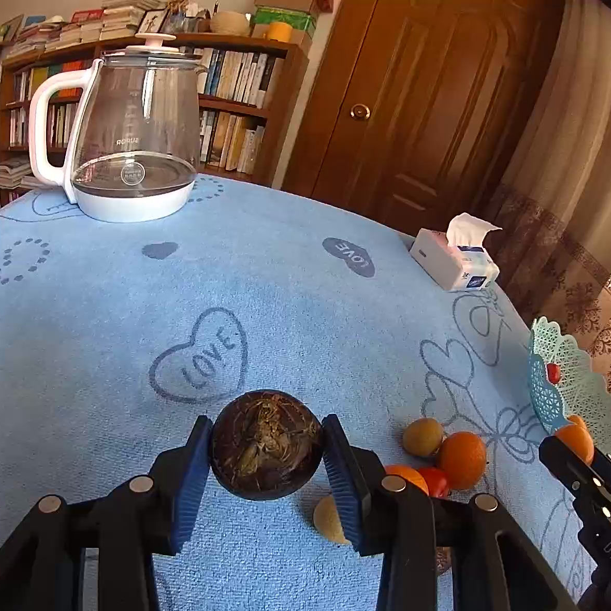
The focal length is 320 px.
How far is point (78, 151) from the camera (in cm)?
24.3
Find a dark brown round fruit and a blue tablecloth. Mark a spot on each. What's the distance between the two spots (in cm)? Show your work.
Dark brown round fruit: pixel (267, 444), depth ≈ 10.0 cm
Blue tablecloth: pixel (114, 321), depth ≈ 19.8 cm
Difference in the image plane ≈ 11.3 cm
Depth difference = 19.8 - 10.0 = 9.8 cm
Straight-line distance = sqrt(difference in the image plane^2 + depth difference^2) = sqrt(11.3^2 + 9.8^2) = 15.0 cm
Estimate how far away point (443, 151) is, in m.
0.926
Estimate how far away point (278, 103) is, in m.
0.847
